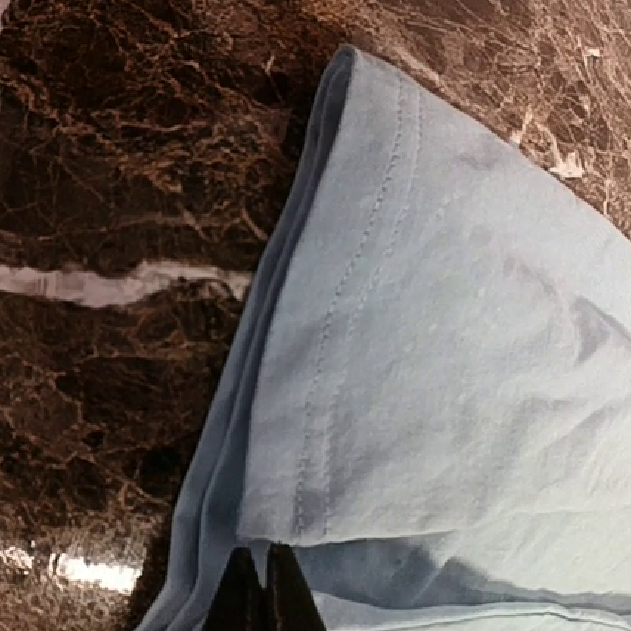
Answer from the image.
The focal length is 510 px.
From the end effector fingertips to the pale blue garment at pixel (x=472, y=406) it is 6.9 cm.
